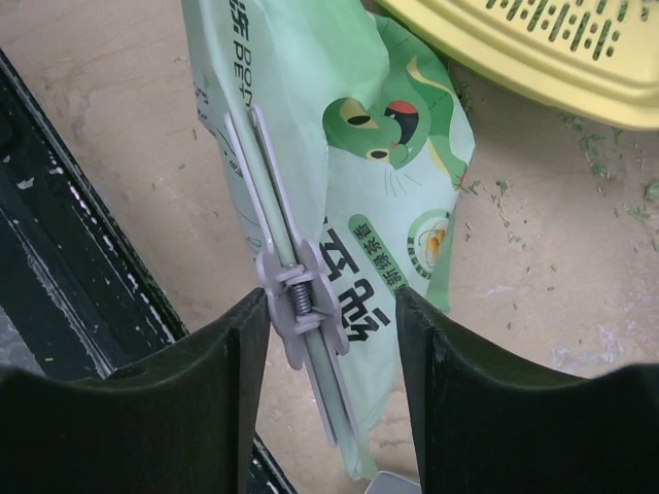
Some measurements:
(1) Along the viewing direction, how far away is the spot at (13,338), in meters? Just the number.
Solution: 0.342
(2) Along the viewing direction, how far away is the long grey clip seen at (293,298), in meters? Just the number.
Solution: 0.150
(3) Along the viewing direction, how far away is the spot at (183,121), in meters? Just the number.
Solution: 0.333
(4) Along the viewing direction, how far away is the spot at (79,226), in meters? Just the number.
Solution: 0.339
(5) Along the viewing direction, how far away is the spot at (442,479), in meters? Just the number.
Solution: 0.093
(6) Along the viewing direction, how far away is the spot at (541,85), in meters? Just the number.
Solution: 0.235
